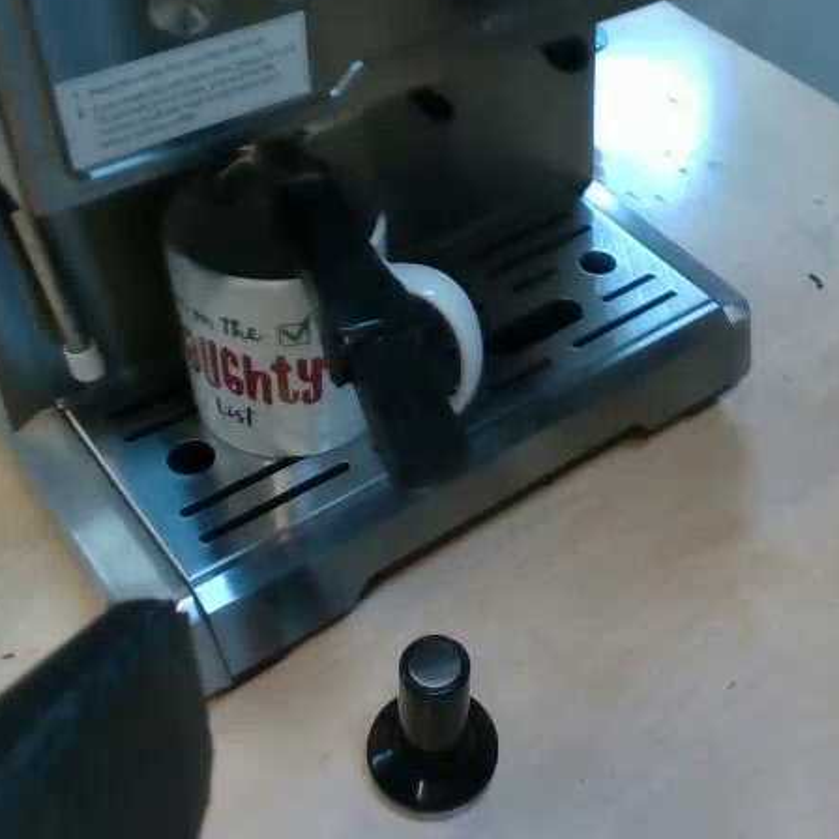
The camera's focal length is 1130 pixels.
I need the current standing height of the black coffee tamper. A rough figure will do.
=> The black coffee tamper stands 0.07 meters high.
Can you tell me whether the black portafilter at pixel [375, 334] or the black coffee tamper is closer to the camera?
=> Of the black portafilter at pixel [375, 334] and the black coffee tamper, the shallower in depth is the black portafilter.
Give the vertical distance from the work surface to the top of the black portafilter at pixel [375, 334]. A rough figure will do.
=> Measured up from the work surface, the highest point of the black portafilter at pixel [375, 334] is at 0.20 meters.
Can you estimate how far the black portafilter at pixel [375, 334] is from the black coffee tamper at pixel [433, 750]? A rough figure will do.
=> The distance separating the black coffee tamper at pixel [433, 750] and the black portafilter at pixel [375, 334] is roughly 0.18 meters.
